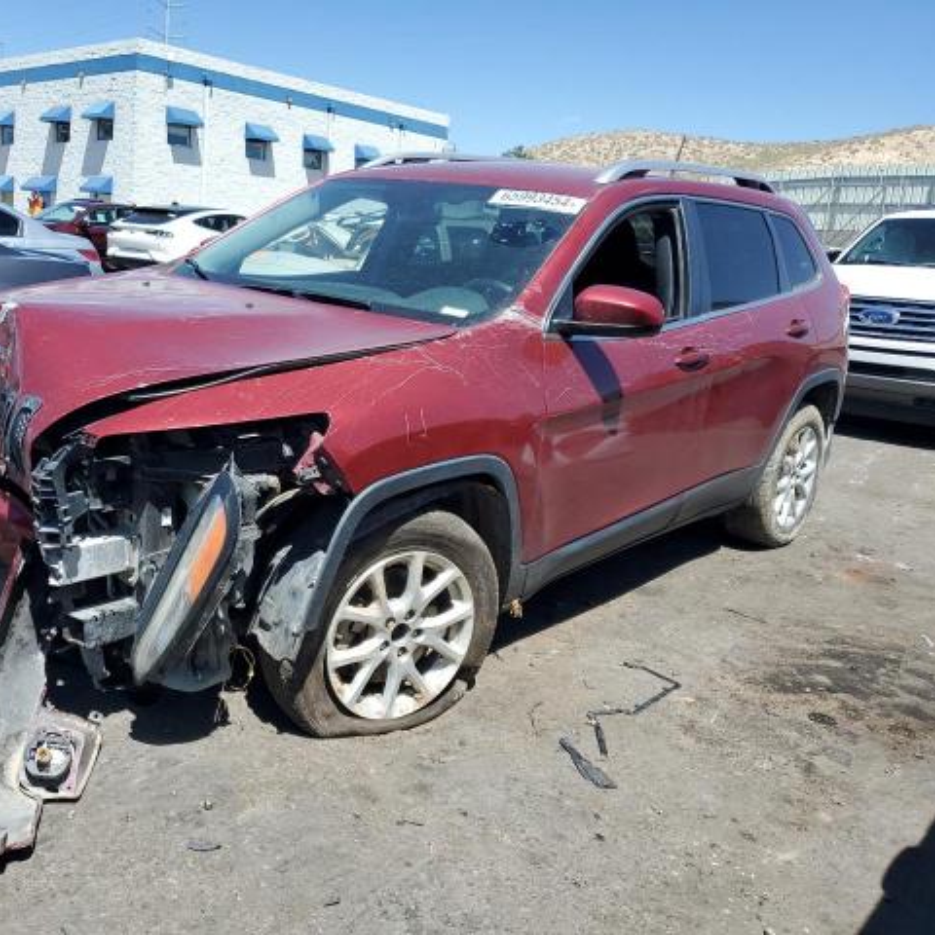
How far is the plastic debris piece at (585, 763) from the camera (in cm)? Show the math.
Edge pixels: (559, 739), (614, 789)
Actual size ≈ 24.3 cm
Apparent size = √((614 − 559)² + (789 − 739)²) = 74 px
Focal length ≈ 1030 px
Depth = focal length × actual size / apparent size = 1030 × 24.3 / 74 = 338.2 cm
